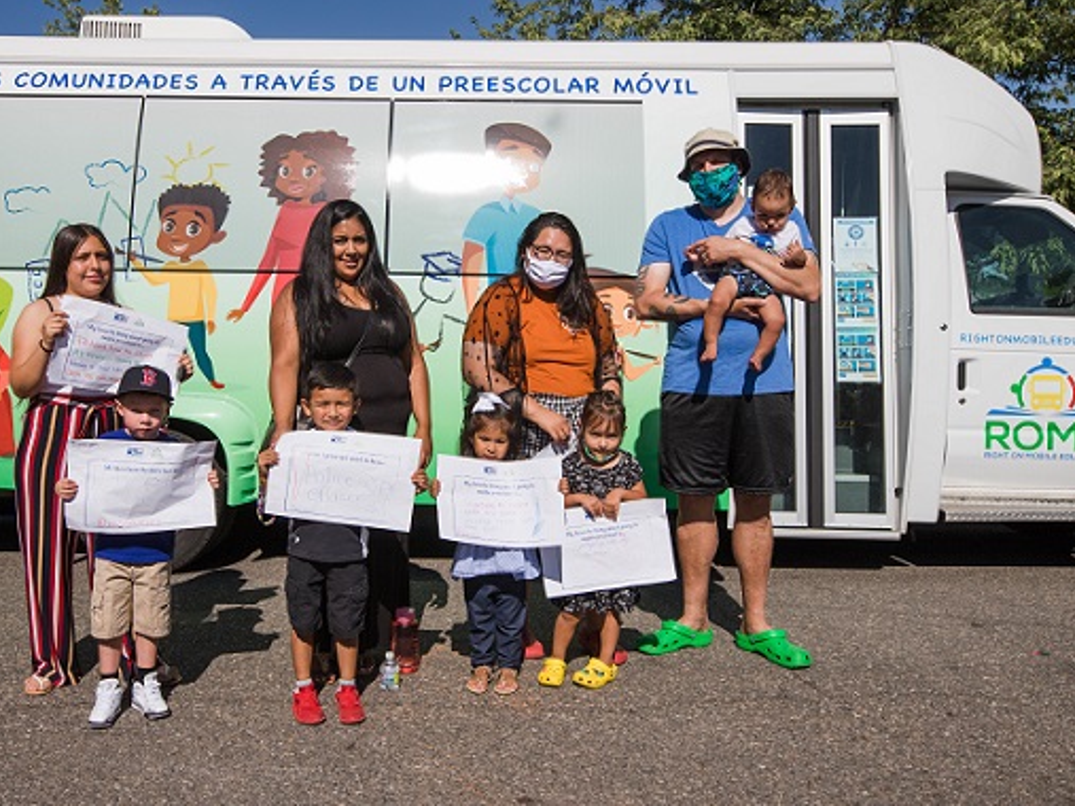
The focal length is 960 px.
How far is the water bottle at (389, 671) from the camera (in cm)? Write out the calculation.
Endpoints: (392, 652), (387, 690)
Physical size ≈ 15.2 cm
Size in pixels = √((392 - 387)² + (690 - 652)²) = 38 px
Distance from the camera = focal length · physical size / size in pixels = 960 · 15.2 / 38 = 384.0 cm
